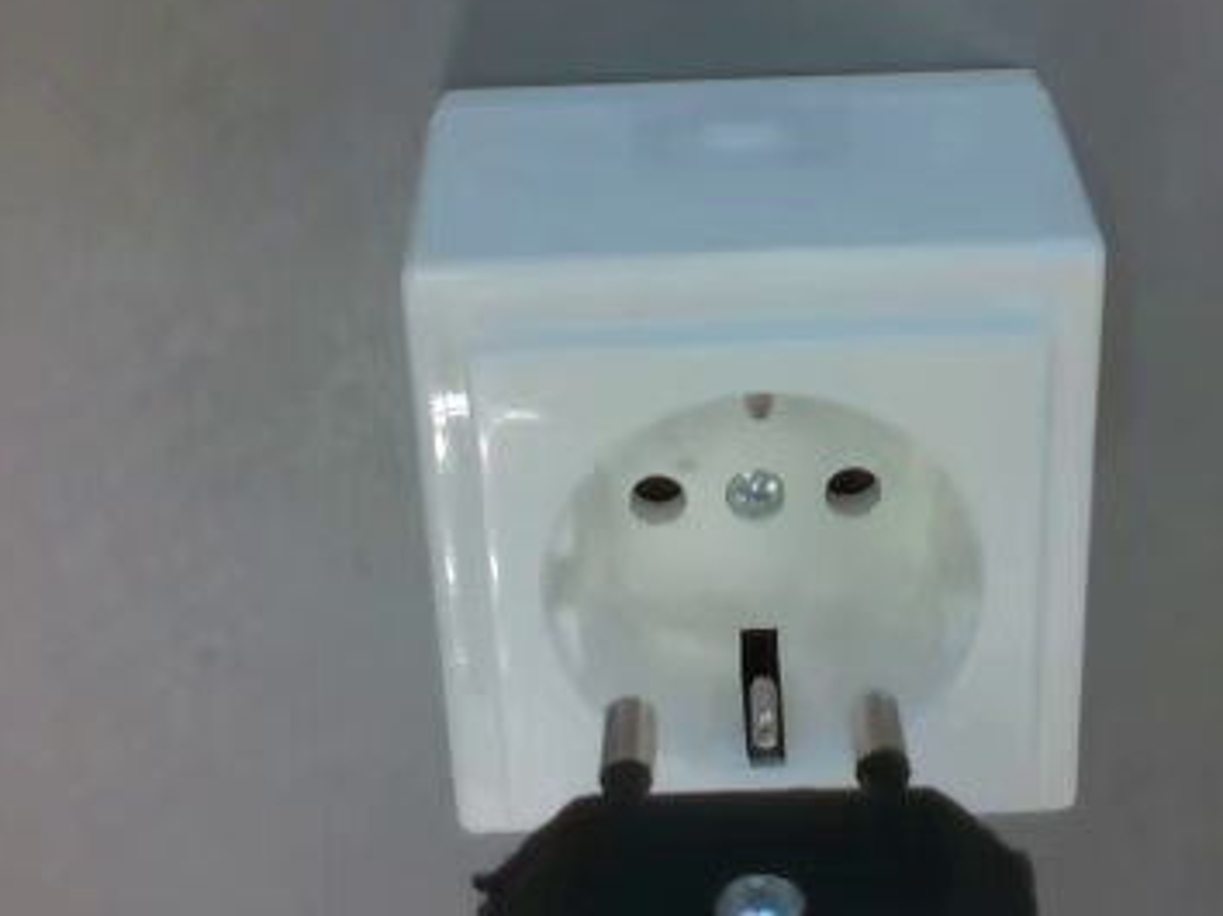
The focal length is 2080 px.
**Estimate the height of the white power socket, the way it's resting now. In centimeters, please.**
Approximately 5.0cm

